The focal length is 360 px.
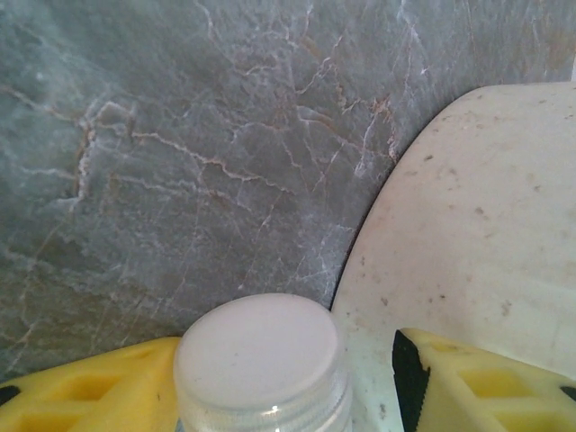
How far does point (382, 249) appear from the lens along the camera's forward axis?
12.1 cm

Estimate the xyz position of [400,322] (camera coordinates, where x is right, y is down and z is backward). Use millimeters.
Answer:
(37, 33, -111)

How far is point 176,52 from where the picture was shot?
7.1 centimetres

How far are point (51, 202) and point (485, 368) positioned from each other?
8.7 cm

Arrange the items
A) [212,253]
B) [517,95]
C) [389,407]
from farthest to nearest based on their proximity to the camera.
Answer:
1. [517,95]
2. [389,407]
3. [212,253]

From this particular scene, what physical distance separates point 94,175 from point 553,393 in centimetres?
9.1

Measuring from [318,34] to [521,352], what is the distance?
9.6 centimetres

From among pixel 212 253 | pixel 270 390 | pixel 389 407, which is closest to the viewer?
pixel 270 390

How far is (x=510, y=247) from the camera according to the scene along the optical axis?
0.096 meters

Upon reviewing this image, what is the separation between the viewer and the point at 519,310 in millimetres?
90

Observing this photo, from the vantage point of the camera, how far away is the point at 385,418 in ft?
0.374

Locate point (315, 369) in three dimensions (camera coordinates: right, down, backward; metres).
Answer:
(0.007, 0.032, -0.074)

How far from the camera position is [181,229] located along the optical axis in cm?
8.3

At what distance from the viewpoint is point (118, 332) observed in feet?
0.262

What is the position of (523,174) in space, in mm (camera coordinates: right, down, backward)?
(71, -13, -104)

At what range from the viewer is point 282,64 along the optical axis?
0.290ft

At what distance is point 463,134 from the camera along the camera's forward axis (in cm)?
12.6

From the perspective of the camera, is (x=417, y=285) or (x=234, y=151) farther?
(x=417, y=285)

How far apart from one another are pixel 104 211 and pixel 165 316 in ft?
0.102

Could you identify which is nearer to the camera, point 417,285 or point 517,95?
point 417,285

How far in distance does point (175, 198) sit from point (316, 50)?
0.054 m

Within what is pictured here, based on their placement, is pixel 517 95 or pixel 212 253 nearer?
pixel 212 253

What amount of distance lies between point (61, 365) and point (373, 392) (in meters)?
0.092
